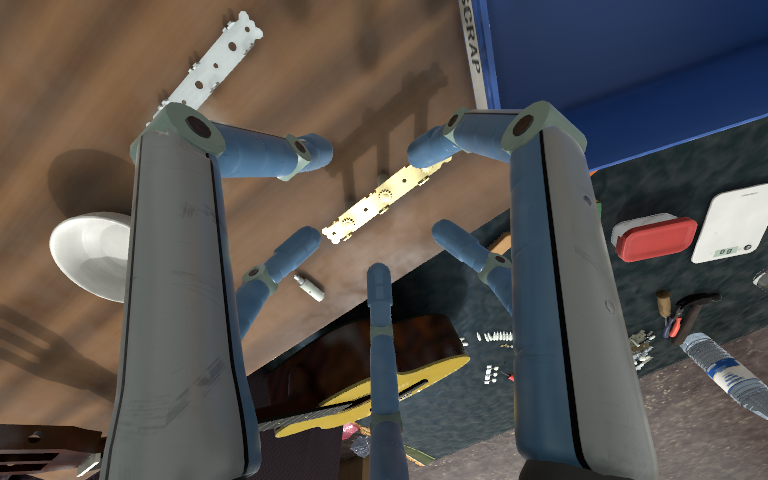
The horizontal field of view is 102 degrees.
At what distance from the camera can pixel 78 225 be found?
24.1 centimetres

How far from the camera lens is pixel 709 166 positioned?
2.454 ft

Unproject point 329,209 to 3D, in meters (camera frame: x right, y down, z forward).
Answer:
(-0.046, -0.026, 0.261)

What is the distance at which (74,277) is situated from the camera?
0.826 ft

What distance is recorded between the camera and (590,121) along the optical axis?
0.642ft

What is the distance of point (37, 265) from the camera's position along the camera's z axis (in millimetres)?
278

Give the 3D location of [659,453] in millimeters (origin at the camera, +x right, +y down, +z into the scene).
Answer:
(1362, 1055, 1539)

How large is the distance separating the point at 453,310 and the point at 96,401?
0.81m

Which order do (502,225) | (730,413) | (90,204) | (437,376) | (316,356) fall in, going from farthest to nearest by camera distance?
(730,413), (437,376), (502,225), (316,356), (90,204)

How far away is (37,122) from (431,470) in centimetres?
185.8

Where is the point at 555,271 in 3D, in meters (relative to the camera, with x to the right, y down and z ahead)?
(0.026, 0.005, 0.048)

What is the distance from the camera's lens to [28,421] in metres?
0.40

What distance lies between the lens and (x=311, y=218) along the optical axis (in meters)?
0.27

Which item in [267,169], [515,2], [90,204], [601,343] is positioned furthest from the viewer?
[90,204]

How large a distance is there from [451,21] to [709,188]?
0.97 m

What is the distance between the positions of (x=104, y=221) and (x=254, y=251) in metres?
0.11

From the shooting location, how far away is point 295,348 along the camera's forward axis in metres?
1.02

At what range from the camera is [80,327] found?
31.9 cm

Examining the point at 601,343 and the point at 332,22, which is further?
the point at 332,22

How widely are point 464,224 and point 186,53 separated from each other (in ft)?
0.77

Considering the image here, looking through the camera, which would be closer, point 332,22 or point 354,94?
point 332,22

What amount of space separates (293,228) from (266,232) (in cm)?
2.4
